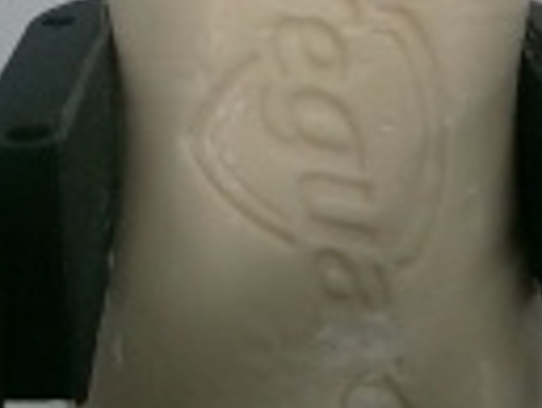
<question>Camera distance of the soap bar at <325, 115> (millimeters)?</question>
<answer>88 millimeters or so.</answer>
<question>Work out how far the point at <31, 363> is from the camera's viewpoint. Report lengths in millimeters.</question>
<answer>Somewhere near 83 millimeters.</answer>
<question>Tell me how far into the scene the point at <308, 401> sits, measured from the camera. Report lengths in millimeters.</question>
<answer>92 millimeters.</answer>
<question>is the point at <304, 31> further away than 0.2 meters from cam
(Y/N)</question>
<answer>N</answer>
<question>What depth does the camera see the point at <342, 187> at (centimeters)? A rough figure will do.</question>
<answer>9 centimeters or so.</answer>
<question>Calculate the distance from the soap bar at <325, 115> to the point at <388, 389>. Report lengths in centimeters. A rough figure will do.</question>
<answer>Roughly 3 centimeters.</answer>
